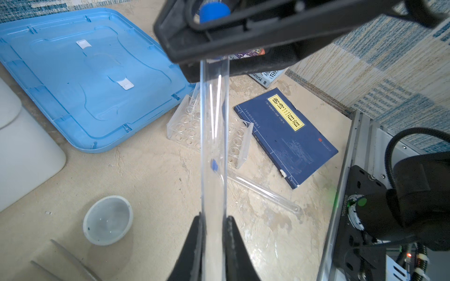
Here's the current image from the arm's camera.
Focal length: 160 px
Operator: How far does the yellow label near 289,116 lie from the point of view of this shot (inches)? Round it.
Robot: 14 in
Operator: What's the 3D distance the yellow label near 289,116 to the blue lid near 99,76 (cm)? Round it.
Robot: 39 cm
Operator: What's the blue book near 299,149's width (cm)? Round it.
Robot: 18 cm
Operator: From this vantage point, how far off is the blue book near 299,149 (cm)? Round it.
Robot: 31 cm
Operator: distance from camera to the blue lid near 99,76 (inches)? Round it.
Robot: 12 in
